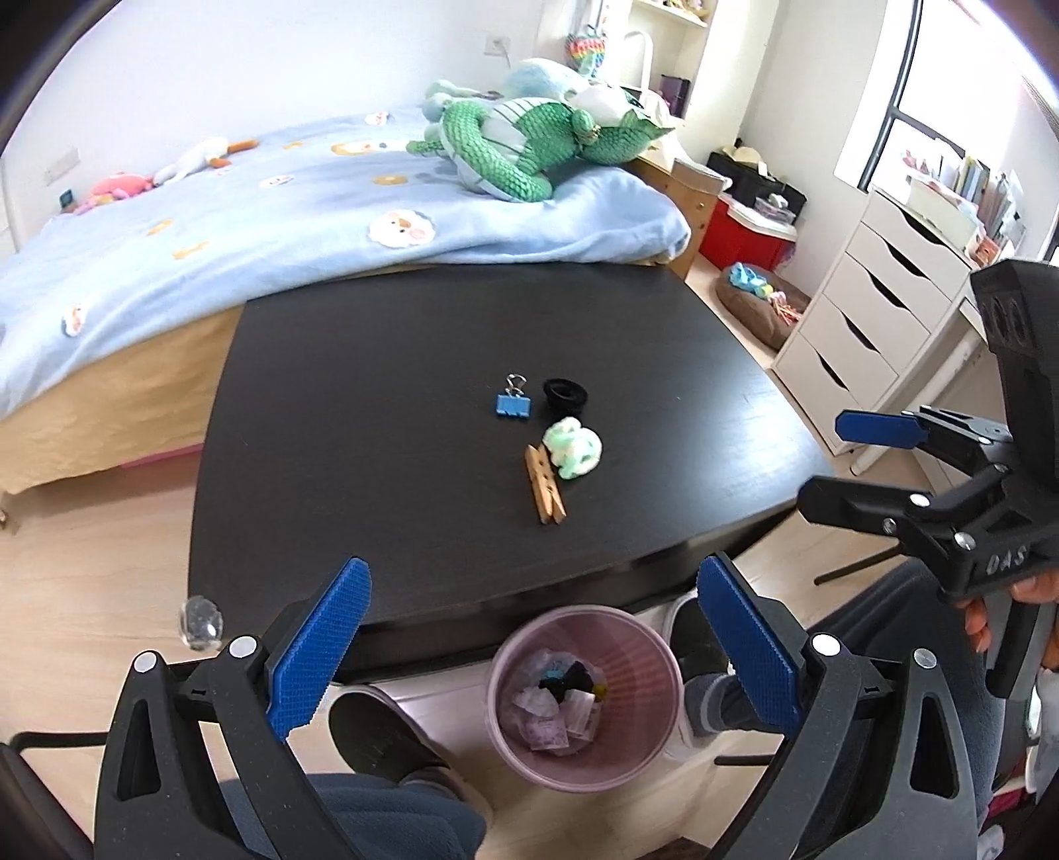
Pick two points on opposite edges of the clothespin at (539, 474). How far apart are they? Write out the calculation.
True size ≈ 5.7 cm
Endpoints: (531, 446), (555, 522)
Apparent size = sqrt((555 - 531)^2 + (522 - 446)^2) = 80 px
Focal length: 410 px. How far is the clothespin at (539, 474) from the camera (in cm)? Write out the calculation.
Distance = focal length * true size / apparent size = 410 * 5.7 / 80 = 29.2 cm
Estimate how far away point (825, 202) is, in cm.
113.5
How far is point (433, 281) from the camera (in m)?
0.436
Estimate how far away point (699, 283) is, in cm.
136.8
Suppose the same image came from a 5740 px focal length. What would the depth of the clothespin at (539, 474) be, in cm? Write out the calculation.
Distance = focal length * true size / apparent size = 5740 * 5.7 / 80 = 409.0 cm
